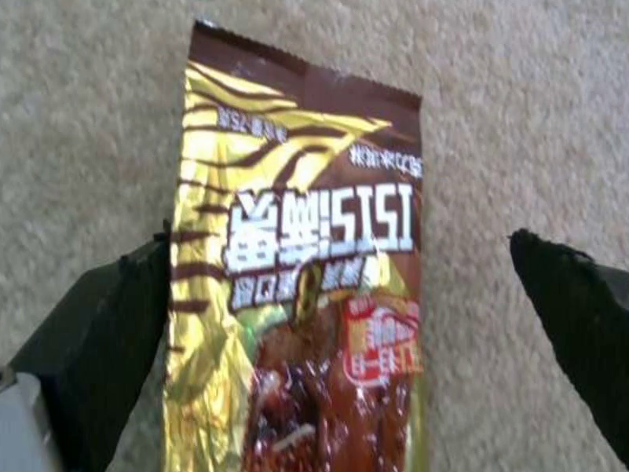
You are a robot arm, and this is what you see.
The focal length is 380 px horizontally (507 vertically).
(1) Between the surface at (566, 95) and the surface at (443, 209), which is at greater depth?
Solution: the surface at (566, 95)
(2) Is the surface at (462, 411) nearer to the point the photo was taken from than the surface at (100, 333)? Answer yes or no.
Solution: no
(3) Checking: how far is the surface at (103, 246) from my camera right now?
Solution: 11.9 centimeters
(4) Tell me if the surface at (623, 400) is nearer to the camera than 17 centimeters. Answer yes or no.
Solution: yes
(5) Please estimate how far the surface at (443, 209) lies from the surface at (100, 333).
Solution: 11.9 centimeters
